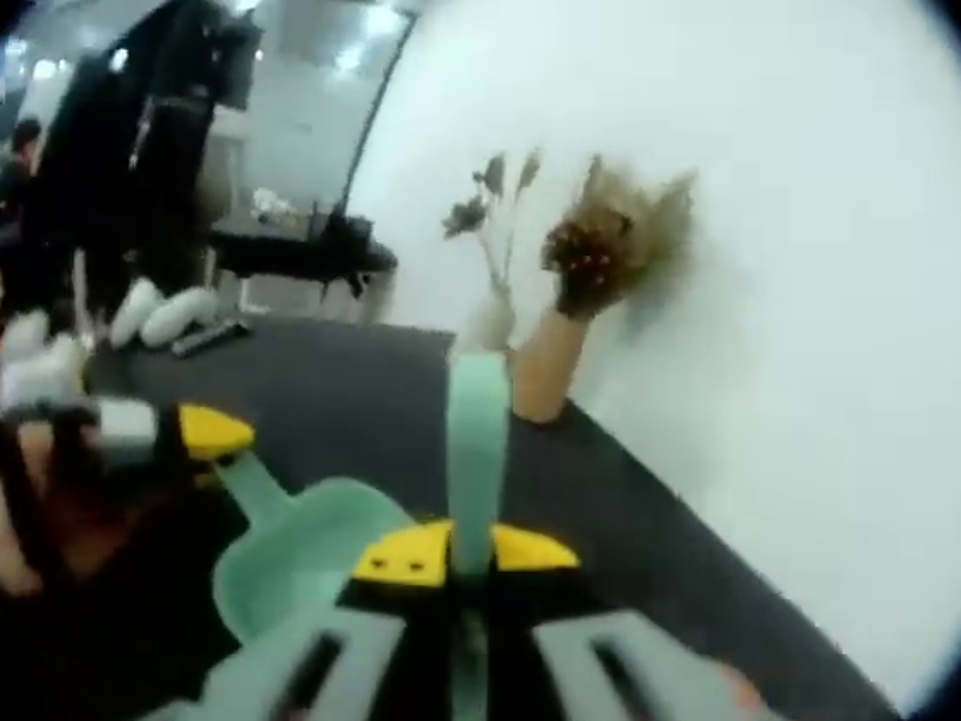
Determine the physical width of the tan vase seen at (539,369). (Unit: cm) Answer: 8.2 cm
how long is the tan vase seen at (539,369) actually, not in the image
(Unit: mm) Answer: 135 mm
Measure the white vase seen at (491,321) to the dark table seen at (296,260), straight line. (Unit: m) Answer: 0.852 m
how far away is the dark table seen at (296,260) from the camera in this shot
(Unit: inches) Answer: 40.9 in
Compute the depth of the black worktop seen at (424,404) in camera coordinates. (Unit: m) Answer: 0.410 m
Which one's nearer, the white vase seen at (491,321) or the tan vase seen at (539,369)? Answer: the tan vase
